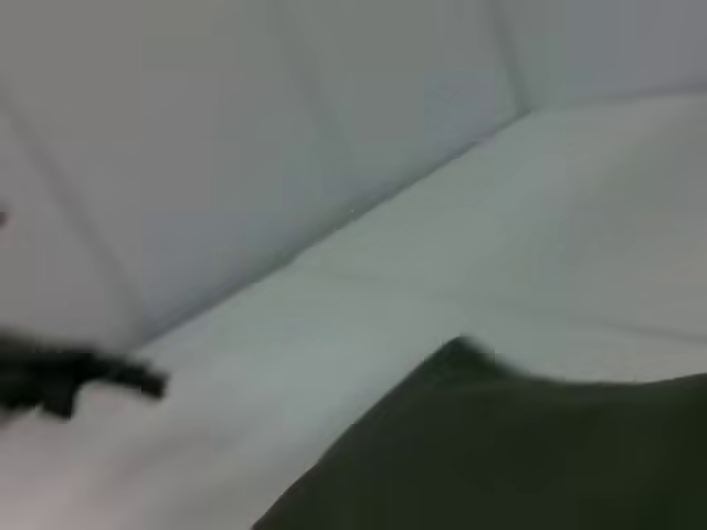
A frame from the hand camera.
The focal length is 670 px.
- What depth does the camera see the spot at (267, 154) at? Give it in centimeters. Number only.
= 97.6
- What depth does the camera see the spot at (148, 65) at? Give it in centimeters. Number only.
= 86.1
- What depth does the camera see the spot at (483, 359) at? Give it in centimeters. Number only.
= 55.8
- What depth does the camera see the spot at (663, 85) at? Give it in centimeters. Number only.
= 102.0
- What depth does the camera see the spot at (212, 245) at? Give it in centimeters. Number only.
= 95.1
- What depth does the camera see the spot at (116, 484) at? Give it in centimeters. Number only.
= 58.7
